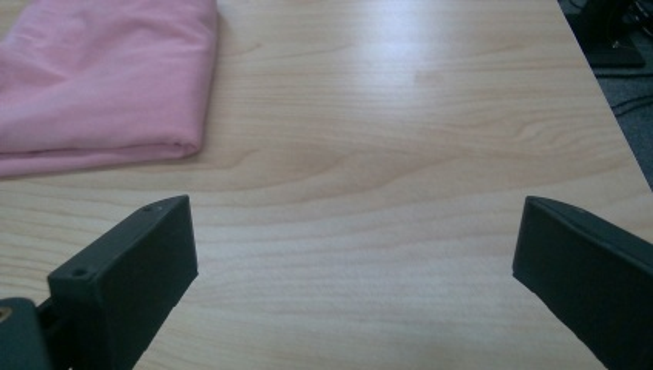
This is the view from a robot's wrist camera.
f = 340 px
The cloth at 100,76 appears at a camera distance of 0.20 m.
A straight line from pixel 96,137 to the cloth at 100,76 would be 0.05 m long.
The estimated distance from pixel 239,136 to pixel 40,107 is 0.11 m.
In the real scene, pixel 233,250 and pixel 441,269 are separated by 0.09 m, point to point.
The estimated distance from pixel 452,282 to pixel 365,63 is 0.15 m.
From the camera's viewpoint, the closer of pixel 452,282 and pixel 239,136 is pixel 452,282.
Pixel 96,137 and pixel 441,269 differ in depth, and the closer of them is pixel 441,269.
